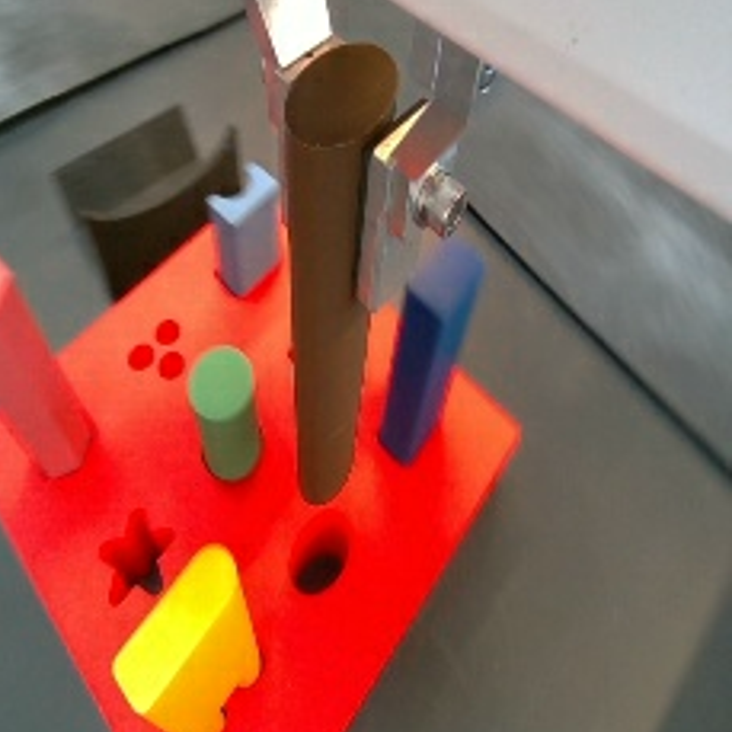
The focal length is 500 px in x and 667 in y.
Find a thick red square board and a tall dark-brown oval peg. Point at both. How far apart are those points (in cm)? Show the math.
Thick red square board: pixel (442, 506), depth: about 26.8 cm
Tall dark-brown oval peg: pixel (330, 282), depth: about 14.4 cm
Difference in the image plane: about 10.2 cm
Depth difference = 26.8 - 14.4 = 12.4 cm
Total distance = sqrt(difference in the image plane^2 + depth difference^2) = sqrt(10.2^2 + 12.4^2) = 16.1 cm
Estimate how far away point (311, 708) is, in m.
0.226
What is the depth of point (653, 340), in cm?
35.5
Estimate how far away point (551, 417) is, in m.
0.350
